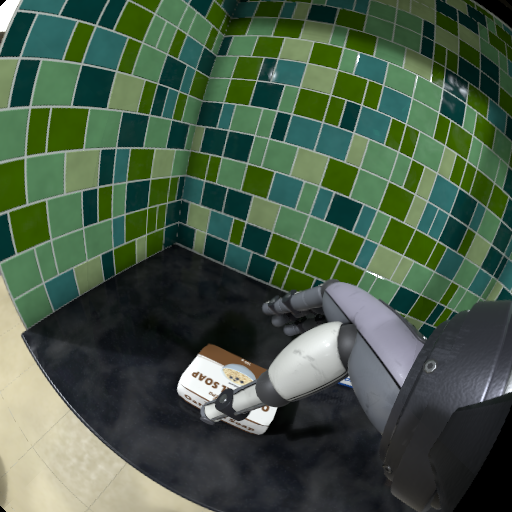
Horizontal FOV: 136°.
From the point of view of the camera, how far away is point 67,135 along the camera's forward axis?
5.42 inches

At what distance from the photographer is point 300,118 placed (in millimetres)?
277

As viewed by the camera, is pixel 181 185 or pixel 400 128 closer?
pixel 400 128

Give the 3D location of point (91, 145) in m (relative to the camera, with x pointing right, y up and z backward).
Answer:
(-0.189, 0.127, -0.173)

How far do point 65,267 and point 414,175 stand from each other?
19.71 inches

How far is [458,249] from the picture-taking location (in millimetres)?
251

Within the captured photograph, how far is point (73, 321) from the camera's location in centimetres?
19.5

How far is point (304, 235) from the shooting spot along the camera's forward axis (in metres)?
0.34

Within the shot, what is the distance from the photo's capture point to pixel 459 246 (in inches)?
9.80

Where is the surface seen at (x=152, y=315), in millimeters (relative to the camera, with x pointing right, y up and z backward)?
(-137, -79, -256)

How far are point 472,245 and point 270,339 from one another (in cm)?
37.9

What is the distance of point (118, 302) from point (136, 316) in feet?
0.13

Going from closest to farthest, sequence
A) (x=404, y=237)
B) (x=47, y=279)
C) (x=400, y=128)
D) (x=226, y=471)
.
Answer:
(x=226, y=471), (x=47, y=279), (x=400, y=128), (x=404, y=237)

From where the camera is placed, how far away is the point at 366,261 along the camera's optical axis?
1.054 feet

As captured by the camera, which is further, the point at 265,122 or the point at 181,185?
the point at 181,185

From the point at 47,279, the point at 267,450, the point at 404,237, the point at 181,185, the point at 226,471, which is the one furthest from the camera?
the point at 181,185

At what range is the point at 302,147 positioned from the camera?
0.965 ft

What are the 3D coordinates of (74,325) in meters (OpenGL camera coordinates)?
(-0.226, -0.087, -0.191)

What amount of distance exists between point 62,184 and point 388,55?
0.48 meters

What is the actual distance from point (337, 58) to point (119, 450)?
54.1 cm

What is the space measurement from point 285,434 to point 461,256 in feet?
1.25

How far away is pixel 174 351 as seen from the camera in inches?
8.67

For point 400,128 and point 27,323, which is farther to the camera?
point 400,128
